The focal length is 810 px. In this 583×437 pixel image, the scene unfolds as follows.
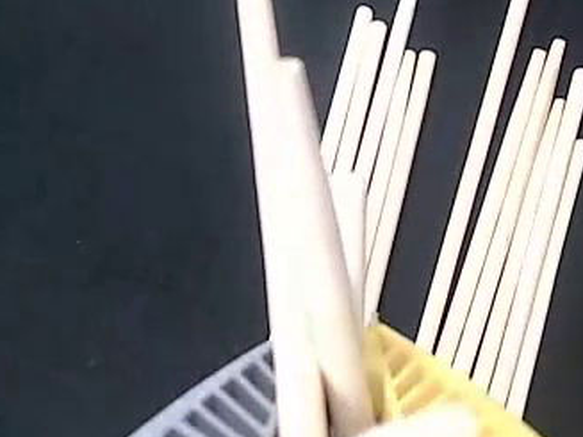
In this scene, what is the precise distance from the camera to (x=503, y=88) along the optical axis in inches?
9.90

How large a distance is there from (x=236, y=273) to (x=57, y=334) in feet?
0.19

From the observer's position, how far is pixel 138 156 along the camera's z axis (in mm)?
267

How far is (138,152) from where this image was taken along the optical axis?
26.7 centimetres

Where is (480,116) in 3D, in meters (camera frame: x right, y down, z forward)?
(0.059, -0.032, 0.251)

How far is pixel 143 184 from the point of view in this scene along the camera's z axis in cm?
26.6

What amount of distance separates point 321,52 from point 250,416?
0.18 metres

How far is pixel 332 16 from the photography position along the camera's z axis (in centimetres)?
26.5

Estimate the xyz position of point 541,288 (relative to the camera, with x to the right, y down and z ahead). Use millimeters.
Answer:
(76, 21, 241)

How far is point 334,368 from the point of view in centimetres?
11.3

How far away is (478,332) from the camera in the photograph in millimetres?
241

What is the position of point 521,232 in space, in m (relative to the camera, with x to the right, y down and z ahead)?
(0.071, 0.004, 0.243)

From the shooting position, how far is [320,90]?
0.859ft

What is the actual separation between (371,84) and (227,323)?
8.8 cm

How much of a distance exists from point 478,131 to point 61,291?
0.14 m

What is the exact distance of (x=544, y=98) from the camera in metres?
0.25

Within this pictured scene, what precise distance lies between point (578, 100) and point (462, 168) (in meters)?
0.04
